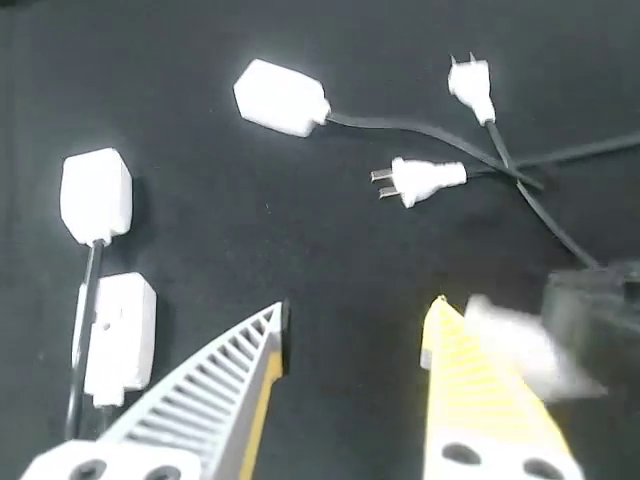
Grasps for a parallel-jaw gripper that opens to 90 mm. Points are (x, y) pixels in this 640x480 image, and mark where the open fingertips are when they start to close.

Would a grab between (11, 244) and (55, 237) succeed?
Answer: No

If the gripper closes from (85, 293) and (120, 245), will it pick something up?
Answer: No

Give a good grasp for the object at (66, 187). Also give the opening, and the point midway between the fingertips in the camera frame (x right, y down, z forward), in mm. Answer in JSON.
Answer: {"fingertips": [[65, 280], [132, 266]], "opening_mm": 34, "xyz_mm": [-108, 20, 236]}

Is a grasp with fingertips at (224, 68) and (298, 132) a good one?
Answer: No

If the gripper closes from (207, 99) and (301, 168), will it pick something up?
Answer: No

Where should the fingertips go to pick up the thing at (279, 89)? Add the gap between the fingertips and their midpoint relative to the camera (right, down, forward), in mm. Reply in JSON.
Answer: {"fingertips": [[230, 141], [298, 67]], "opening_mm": 79, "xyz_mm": [-28, -86, 298]}

